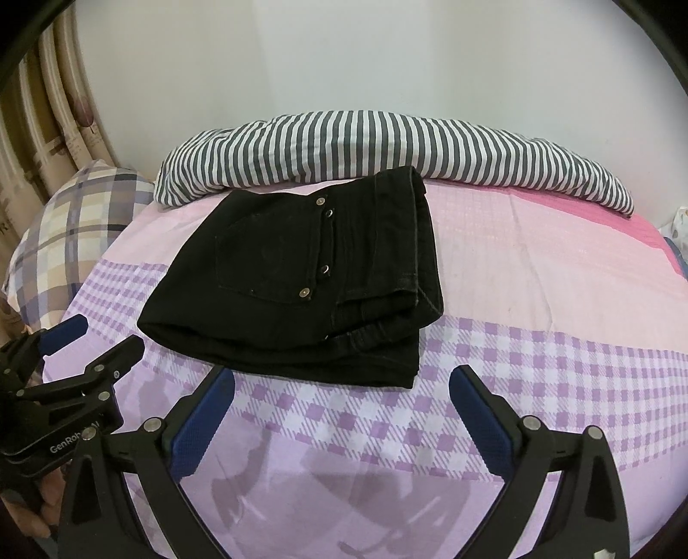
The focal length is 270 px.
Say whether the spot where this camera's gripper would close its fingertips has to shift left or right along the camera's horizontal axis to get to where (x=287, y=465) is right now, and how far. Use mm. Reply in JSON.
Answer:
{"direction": "left", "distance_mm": 38}

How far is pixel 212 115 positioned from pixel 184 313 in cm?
55.4

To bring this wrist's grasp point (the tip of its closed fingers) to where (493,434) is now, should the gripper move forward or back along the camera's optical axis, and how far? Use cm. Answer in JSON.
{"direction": "back", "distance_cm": 6.4}

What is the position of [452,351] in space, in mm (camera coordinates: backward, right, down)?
(-194, 87, 47)

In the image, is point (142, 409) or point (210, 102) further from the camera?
point (210, 102)

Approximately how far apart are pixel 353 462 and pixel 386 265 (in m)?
0.138

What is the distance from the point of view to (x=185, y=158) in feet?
1.241

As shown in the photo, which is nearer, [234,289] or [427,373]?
[427,373]

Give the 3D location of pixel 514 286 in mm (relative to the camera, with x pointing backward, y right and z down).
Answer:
(-224, 171, -6)

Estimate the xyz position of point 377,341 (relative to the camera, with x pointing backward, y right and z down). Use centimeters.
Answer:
(-18.3, 2.5, 3.4)

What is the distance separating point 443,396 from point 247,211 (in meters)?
0.279

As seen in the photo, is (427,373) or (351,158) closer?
(427,373)

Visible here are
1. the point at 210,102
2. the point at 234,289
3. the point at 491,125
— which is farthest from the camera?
the point at 210,102

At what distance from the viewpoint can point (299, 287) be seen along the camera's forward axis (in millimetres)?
224

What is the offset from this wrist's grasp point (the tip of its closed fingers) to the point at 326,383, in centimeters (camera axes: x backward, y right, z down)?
(-5.5, -1.3, 2.9)

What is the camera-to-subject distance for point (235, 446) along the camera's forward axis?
6.26 inches

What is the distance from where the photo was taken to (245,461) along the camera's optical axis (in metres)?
0.151

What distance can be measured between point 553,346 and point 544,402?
0.181 ft

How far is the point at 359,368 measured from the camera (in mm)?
185

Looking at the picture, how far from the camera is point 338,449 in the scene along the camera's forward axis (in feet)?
0.513

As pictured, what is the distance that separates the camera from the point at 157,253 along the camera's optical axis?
1.094 feet

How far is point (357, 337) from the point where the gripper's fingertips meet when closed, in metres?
0.059

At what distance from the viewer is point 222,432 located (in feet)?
0.544

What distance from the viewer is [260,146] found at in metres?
0.351

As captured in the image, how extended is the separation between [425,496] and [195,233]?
0.331 m

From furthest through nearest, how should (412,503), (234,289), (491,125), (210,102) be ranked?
(210,102), (491,125), (234,289), (412,503)

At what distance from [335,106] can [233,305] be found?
1.500 ft
